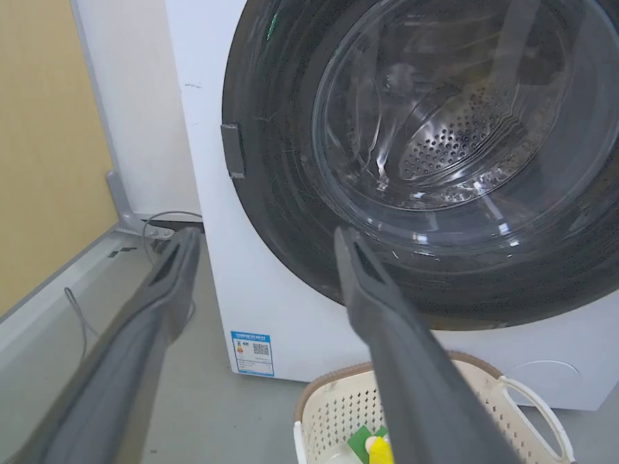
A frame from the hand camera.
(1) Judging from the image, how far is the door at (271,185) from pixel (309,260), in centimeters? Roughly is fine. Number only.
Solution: 11
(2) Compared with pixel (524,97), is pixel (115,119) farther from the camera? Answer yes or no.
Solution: yes
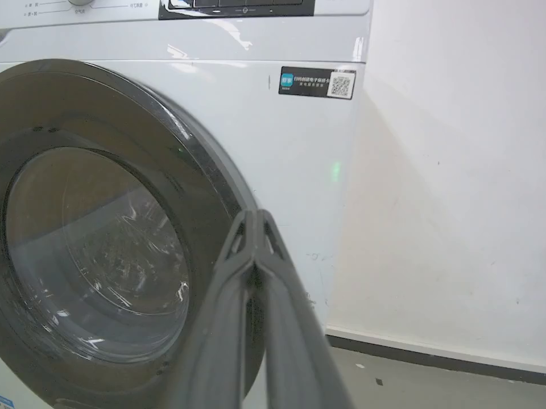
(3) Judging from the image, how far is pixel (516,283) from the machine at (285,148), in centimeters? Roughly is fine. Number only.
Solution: 88
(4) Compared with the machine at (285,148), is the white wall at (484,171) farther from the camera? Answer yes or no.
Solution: yes
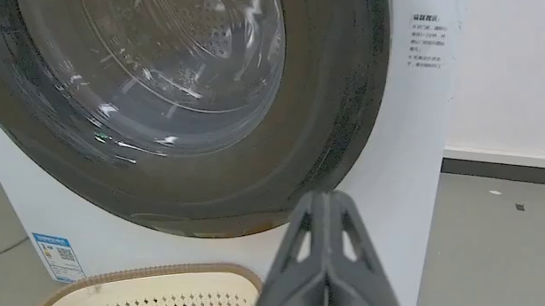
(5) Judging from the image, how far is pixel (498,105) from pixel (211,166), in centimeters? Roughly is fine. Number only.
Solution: 67
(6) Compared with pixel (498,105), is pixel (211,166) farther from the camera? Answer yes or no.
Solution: no
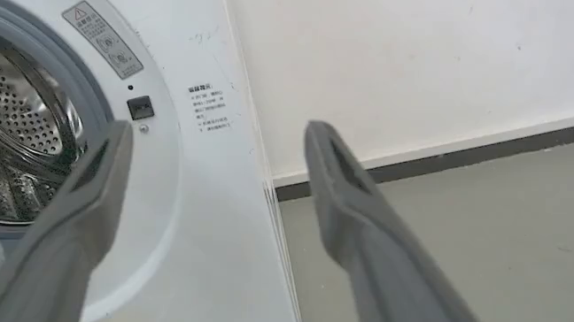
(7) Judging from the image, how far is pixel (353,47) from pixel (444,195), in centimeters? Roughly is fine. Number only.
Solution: 38
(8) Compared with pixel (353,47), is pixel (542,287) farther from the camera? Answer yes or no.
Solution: no
